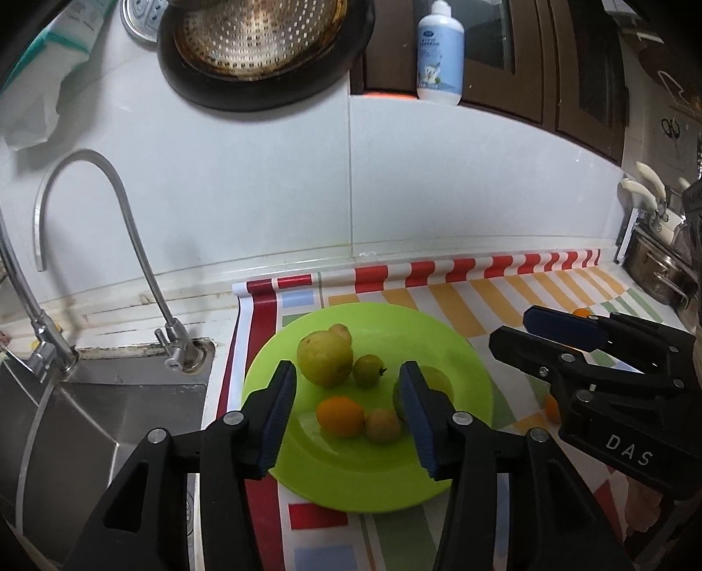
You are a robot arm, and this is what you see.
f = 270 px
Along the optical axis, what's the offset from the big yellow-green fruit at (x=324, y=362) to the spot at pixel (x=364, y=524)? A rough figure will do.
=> -8 centimetres
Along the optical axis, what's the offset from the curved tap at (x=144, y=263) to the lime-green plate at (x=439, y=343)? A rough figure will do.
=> 6 centimetres
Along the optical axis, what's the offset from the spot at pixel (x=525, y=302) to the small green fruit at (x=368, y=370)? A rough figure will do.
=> -11 centimetres
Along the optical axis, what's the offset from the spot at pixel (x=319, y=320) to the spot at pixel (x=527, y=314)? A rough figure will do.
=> -15 centimetres
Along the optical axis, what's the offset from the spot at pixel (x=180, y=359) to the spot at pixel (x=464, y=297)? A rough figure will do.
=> 11 centimetres
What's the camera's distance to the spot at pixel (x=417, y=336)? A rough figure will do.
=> 27 centimetres
